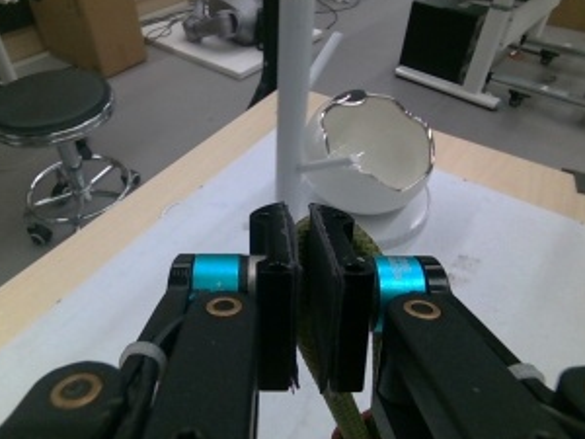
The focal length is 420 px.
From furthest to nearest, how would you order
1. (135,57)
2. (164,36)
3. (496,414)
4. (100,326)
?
1. (164,36)
2. (135,57)
3. (100,326)
4. (496,414)

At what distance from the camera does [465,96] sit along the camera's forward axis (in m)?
1.976

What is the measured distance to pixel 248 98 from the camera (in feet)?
6.447

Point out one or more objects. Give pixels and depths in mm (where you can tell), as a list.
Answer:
- white peg stand (293, 112): 278 mm
- white bowl (371, 153): 483 mm
- cord (346, 416)

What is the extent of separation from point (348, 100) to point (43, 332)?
1.173 ft

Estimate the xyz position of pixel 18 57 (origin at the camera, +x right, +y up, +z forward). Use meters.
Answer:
(-1.485, 0.879, 2.166)

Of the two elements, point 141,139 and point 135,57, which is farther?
point 135,57

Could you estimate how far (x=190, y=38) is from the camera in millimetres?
2335

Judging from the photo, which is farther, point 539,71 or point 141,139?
point 539,71

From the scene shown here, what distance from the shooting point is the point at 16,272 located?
46.75 inches

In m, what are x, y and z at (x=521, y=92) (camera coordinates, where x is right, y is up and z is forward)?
(1.016, 0.566, 1.970)

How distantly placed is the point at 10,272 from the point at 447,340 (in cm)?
142.0

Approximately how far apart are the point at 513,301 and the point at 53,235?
4.230 ft

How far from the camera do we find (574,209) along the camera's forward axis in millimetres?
525

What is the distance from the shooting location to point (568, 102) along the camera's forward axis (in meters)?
1.860

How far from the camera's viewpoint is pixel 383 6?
2894 mm

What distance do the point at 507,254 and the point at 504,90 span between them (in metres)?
1.896

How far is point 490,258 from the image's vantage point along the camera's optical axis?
44.4 centimetres
